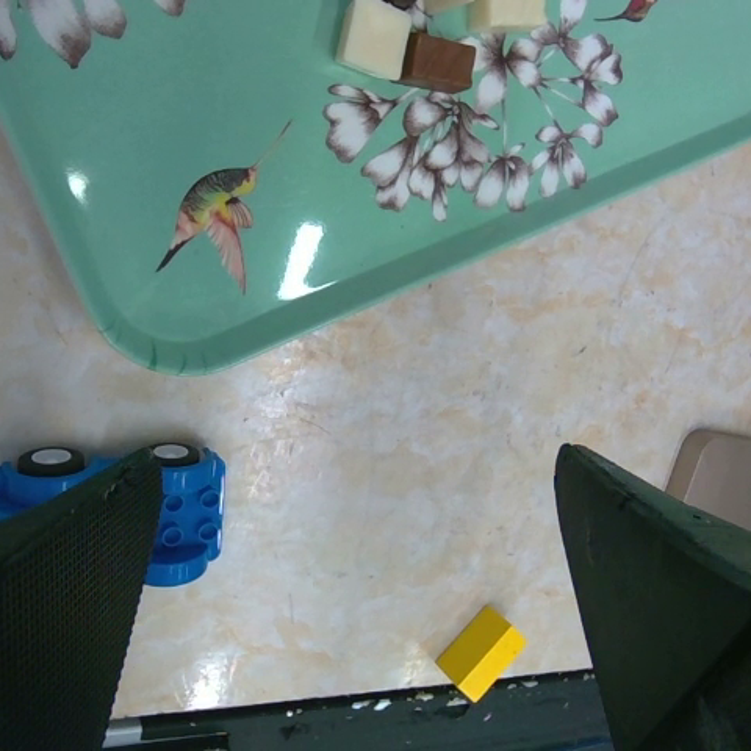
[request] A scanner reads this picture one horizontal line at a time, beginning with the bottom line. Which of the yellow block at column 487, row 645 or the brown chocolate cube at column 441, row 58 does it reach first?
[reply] the yellow block
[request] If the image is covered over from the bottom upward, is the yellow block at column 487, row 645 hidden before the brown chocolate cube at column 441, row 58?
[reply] yes
